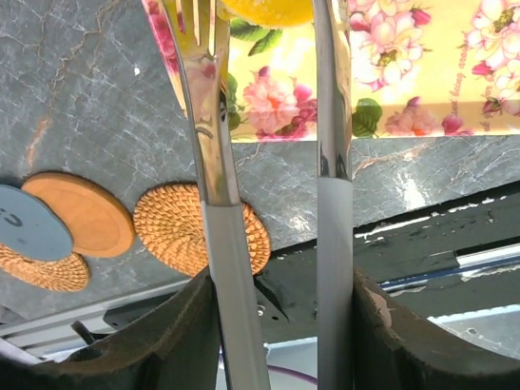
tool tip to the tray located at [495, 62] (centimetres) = 14.3
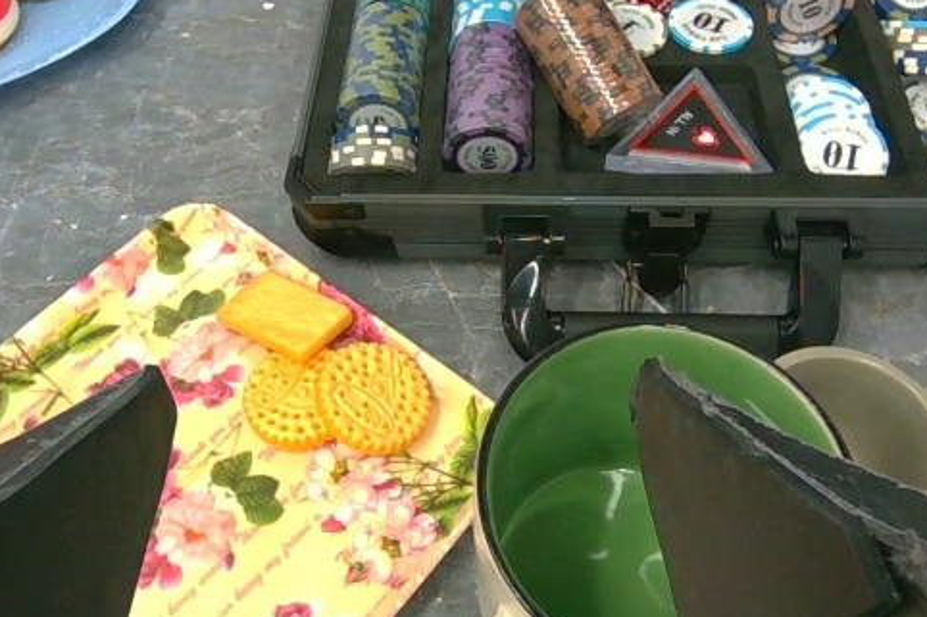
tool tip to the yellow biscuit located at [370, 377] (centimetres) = 19.4
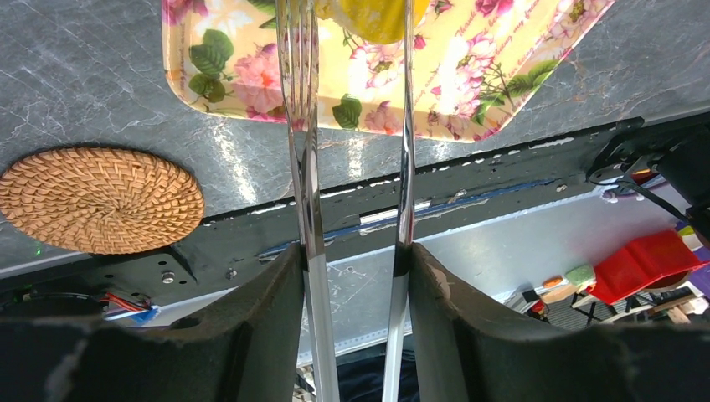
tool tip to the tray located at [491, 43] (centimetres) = 14.8
